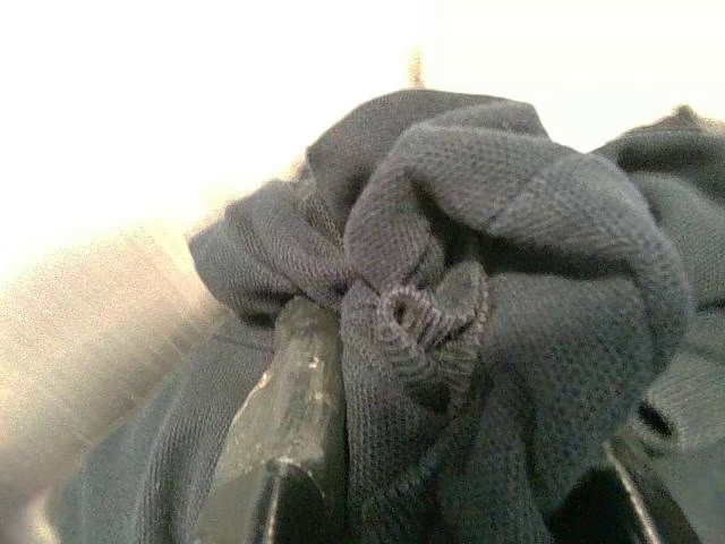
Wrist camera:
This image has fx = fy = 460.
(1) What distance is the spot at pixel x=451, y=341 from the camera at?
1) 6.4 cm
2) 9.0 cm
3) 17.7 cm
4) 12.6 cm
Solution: 1) 6.4 cm
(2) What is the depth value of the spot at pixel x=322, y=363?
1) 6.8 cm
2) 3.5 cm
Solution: 1) 6.8 cm
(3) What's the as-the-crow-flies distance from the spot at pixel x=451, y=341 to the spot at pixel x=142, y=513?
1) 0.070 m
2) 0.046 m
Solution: 1) 0.070 m
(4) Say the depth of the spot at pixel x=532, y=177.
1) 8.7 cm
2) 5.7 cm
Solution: 2) 5.7 cm
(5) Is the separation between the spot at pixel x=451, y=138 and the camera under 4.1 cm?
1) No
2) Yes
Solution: 1) No
